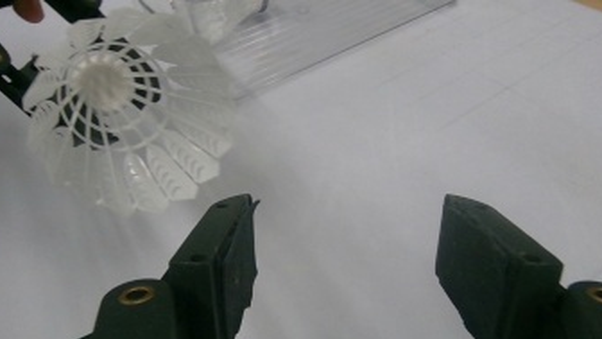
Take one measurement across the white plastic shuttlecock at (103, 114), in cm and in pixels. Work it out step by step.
Actual size ≈ 7.0 cm
Edge pixels: (30, 125), (230, 97)
Size in pixels = √((230 − 30)² + (125 − 97)²) = 202 px
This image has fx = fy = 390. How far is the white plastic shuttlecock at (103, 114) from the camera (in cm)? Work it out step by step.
Depth = focal length × actual size ÷ size in pixels = 390 × 7.0 ÷ 202 = 13.5 cm
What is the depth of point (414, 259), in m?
0.196
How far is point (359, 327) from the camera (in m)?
0.176
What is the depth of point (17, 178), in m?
0.240
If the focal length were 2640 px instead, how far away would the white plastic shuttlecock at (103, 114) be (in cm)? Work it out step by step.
Depth = focal length × actual size ÷ size in pixels = 2640 × 7.0 ÷ 202 = 91.5 cm
